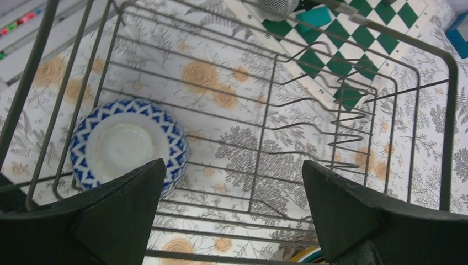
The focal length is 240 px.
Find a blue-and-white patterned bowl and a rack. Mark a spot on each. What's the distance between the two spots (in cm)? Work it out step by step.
Blue-and-white patterned bowl: at (131, 133), depth ~ 20.5 cm
Rack: at (288, 228), depth ~ 32.3 cm
Difference across the image ~ 20.8 cm
Depth difference = 32.3 - 20.5 = 11.8 cm
Straight-line distance = sqrt(difference across the image**2 + depth difference**2) = sqrt(20.8**2 + 11.8**2) = 23.9 cm
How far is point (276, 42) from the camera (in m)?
0.34
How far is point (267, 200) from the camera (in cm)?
31.8
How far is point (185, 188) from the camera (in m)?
0.29
